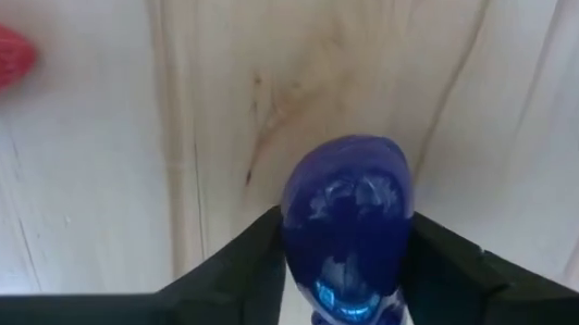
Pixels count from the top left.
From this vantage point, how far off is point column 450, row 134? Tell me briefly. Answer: About 9.7 cm.
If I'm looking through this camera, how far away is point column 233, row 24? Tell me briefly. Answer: 8.8 cm or so.
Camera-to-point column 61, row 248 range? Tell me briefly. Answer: Looks like 11.7 cm.
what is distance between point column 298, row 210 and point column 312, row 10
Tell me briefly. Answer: Approximately 4.9 cm.
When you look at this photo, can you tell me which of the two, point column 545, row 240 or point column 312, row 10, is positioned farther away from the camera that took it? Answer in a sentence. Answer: It's point column 545, row 240.
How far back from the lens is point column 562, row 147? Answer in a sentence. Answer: The camera is 9.7 cm from point column 562, row 147.
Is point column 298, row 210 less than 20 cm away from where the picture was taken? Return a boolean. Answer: True
